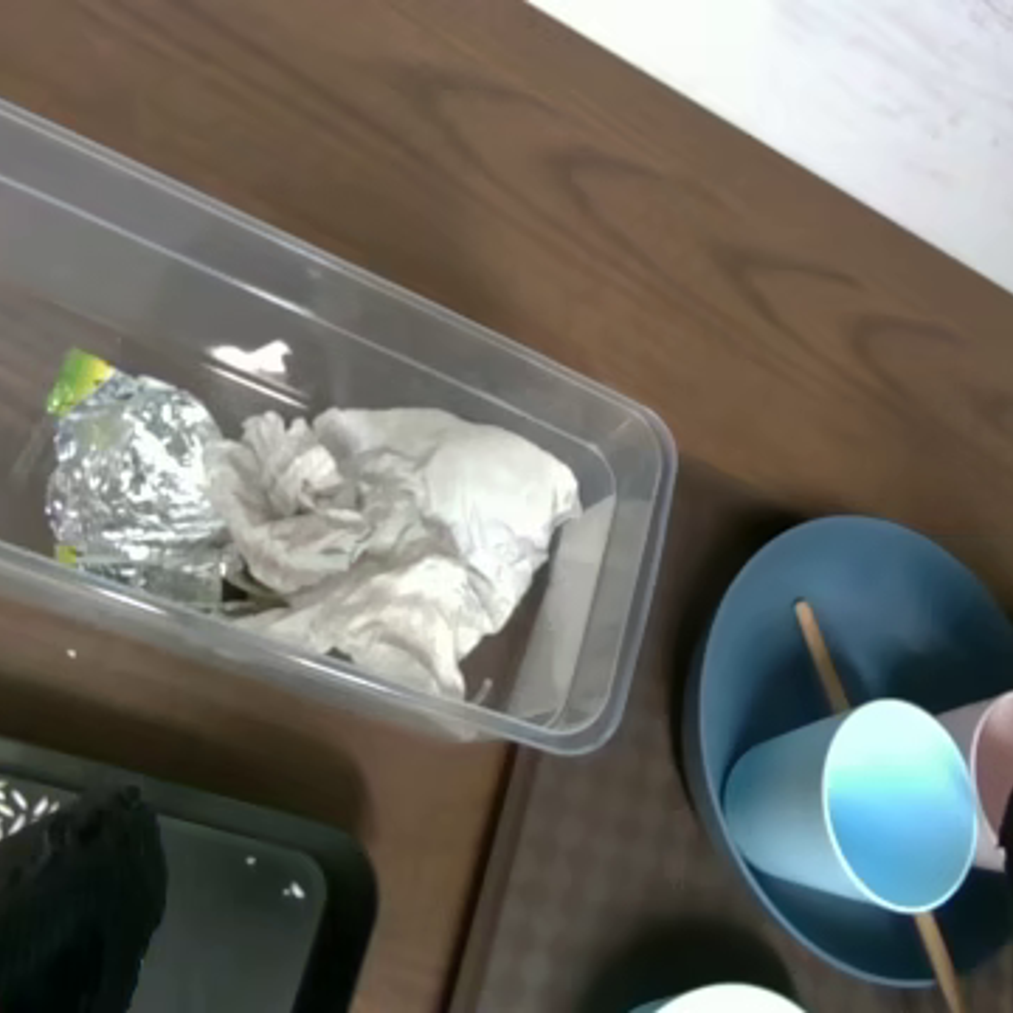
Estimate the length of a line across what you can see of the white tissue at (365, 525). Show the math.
Actual span ≈ 13.3 cm
Edges: (210, 470), (527, 583)
Apparent span = √((527 − 210)² + (583 − 470)²) = 337 px
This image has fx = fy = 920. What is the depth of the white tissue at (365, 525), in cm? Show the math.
Depth = focal length × actual span / apparent span = 920 × 13.3 / 337 = 36.3 cm
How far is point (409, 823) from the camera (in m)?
0.36
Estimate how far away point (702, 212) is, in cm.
53.0
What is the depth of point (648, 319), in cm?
48.9
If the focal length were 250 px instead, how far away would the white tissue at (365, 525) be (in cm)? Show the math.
Depth = focal length × actual span / apparent span = 250 × 13.3 / 337 = 9.9 cm
